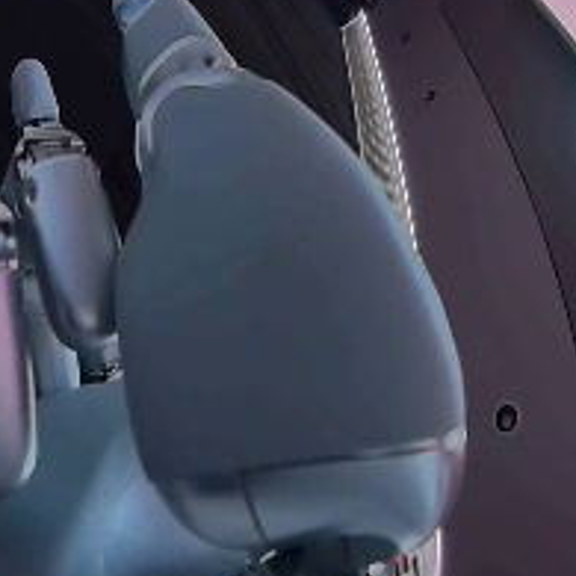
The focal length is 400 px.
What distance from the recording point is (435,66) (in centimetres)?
240.1

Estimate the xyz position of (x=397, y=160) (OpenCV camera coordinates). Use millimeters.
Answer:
(672, -565, 2372)

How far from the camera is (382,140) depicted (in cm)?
247.9

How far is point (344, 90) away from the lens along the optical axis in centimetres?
266.5

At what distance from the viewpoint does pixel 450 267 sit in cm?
199.3

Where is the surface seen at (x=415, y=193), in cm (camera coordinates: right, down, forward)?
(72.1, -38.2, 223.4)

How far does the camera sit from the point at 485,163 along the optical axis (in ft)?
6.670

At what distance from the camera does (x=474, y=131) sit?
2125mm

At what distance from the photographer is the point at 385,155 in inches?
95.79

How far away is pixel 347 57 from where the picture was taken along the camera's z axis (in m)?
2.935

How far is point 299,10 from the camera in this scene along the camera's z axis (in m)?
2.212
